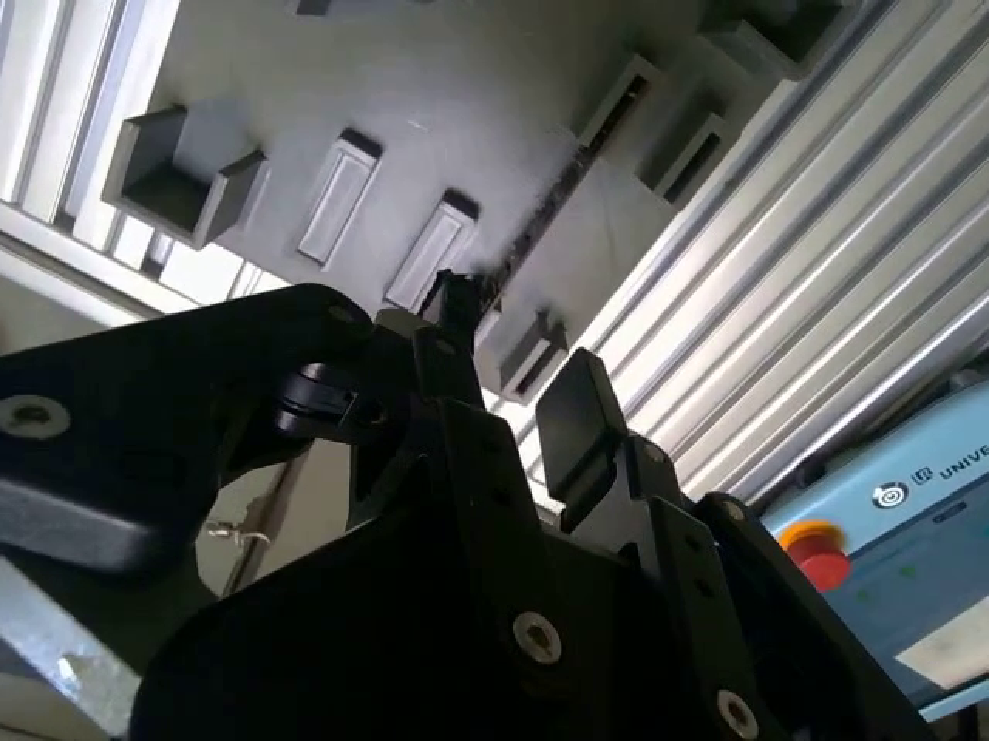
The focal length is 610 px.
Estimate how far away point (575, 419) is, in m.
0.14
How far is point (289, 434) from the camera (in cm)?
9.7
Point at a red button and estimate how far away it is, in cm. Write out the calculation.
Pixel: (819, 556)
Edge pixels: (804, 537), (841, 583)
Size in the image = √((841 − 804)² + (583 − 537)²) = 59 px
Real size ≈ 3.0 cm
Distance from the camera = focal length × real size ÷ size in the image = 610 × 3.0 ÷ 59 = 31.0 cm
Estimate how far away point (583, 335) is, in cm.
30.0
